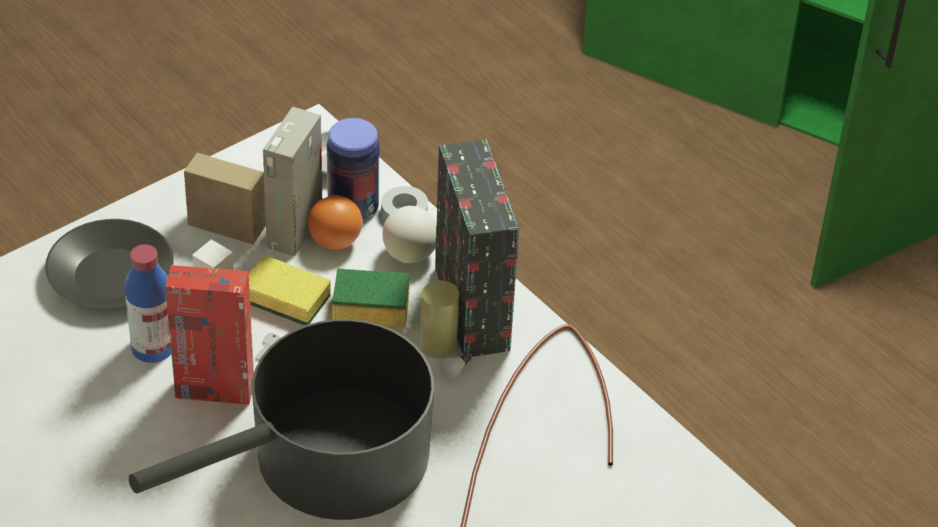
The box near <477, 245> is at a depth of 2.46 metres.
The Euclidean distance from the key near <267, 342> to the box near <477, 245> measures 0.30 metres.
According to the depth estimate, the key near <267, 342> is 2.59 metres from the camera.
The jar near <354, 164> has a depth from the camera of 2.67 metres.
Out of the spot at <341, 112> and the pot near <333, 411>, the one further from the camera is the spot at <341, 112>.
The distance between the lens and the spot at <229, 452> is 2.32 metres.
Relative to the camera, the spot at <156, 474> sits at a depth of 2.26 metres.
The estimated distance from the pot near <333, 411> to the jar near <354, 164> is 0.33 metres.
